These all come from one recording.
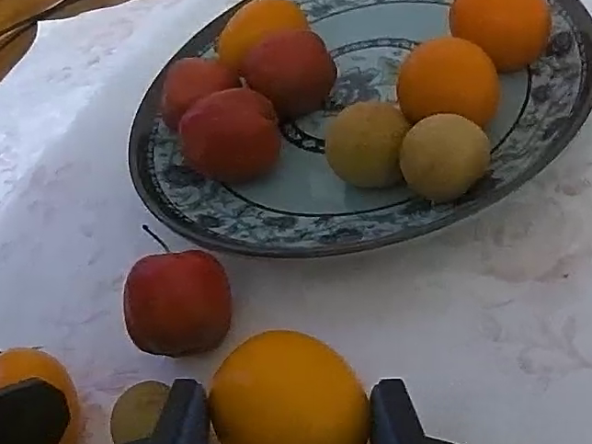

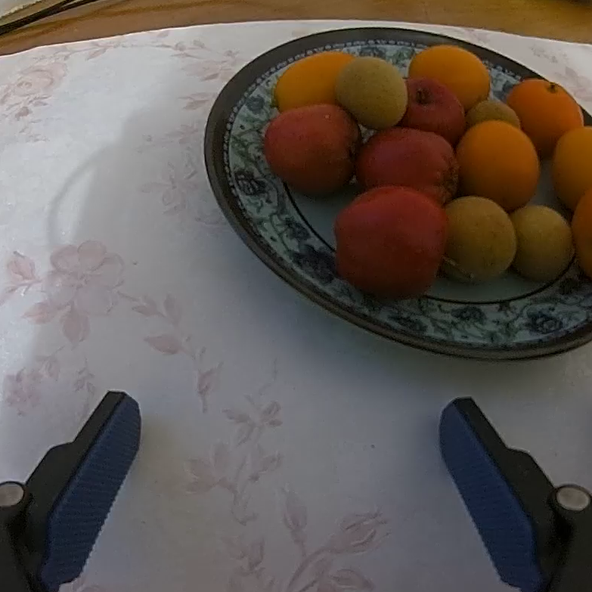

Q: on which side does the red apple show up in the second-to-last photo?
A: left
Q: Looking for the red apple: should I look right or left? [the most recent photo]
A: right
